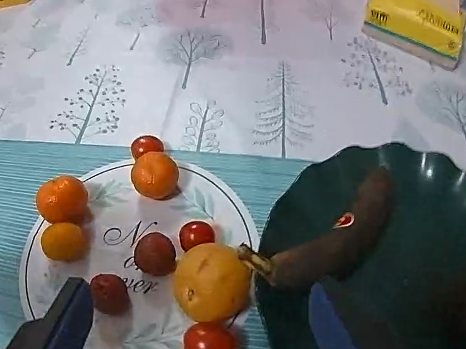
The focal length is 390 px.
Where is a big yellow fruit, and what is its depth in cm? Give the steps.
Position in the image: (211, 278)
Edge pixels: (212, 243), (212, 321)
Size in the image = 321 − 243 = 78 px
Actual size ≈ 5.2 cm
Distance from the camera = focal length × actual size / size in the image = 390 × 5.2 / 78 = 26.0 cm
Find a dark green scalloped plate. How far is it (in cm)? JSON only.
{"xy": [450, 233], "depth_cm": 27.8}
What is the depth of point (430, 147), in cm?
34.3
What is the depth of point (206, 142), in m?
0.369
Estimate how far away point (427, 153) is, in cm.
30.5
